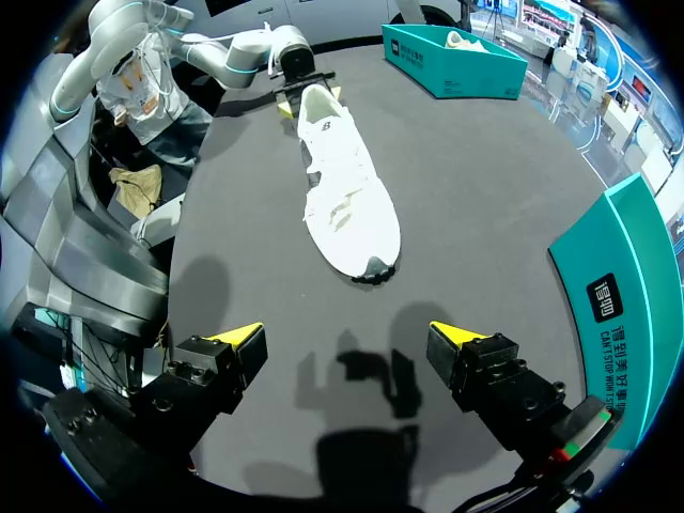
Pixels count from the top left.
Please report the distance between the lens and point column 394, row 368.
Roughly 217 mm from the viewpoint.

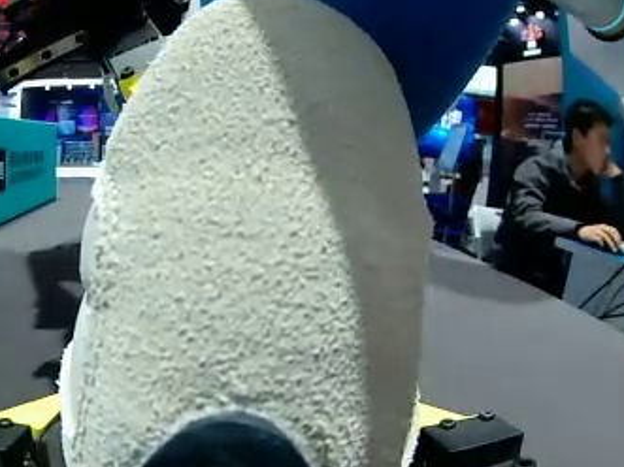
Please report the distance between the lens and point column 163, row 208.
Roughly 57 mm from the viewpoint.

